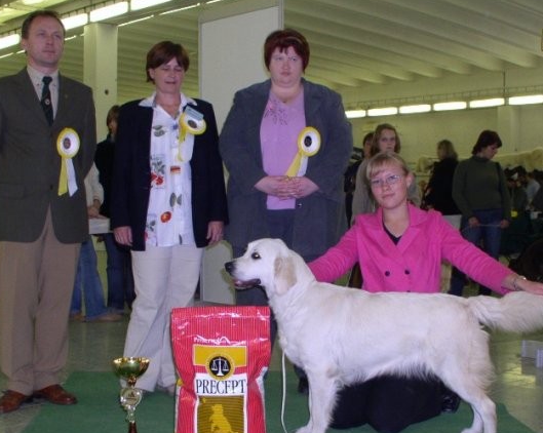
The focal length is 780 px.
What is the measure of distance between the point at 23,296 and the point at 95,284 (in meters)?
2.69

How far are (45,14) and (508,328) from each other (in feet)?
7.88

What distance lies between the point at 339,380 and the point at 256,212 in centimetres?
91

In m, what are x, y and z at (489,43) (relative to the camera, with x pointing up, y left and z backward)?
(3.25, -4.09, -14.72)

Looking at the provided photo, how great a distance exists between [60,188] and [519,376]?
2736mm

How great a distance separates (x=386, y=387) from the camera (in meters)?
3.20

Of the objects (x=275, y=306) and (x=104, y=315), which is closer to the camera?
(x=275, y=306)

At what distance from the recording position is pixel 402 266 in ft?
10.7

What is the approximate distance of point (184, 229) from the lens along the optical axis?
363 cm

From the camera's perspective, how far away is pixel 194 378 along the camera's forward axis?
8.89ft

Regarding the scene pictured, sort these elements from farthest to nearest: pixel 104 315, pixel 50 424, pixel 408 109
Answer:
1. pixel 408 109
2. pixel 104 315
3. pixel 50 424

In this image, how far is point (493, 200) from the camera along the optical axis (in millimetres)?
7140

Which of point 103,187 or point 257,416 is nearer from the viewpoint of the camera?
point 257,416

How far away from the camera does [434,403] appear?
11.1 feet

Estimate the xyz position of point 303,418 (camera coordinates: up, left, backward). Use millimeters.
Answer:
(-888, -140, -3413)

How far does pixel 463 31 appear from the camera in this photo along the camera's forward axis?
13.5 m

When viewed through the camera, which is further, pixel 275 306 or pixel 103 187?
pixel 103 187

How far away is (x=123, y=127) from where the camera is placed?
362cm

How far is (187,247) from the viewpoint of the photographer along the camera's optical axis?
366cm

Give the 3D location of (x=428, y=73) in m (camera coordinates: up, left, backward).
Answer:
(3.32, -3.64, -18.13)

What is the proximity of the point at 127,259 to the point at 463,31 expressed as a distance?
9055mm

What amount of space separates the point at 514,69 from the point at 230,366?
1609 centimetres

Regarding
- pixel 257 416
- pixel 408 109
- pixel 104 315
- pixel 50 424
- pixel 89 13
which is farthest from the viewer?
pixel 408 109
